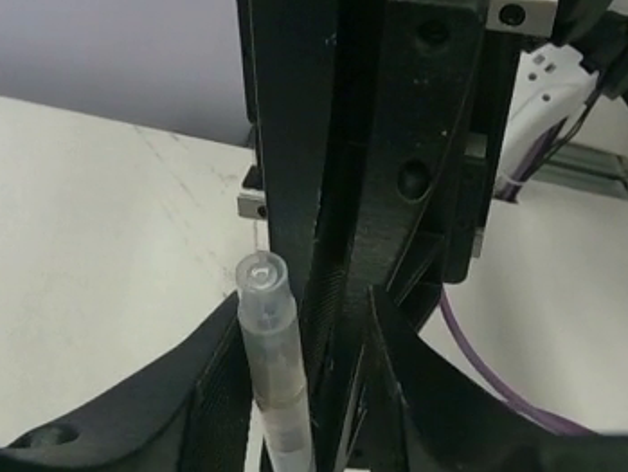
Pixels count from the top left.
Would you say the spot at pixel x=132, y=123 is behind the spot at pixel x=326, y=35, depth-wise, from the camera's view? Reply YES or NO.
YES
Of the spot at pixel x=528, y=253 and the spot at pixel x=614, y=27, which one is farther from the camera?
The spot at pixel x=528, y=253
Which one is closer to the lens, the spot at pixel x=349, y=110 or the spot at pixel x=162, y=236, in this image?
The spot at pixel x=349, y=110
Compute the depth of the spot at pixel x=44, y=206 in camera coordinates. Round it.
61 cm
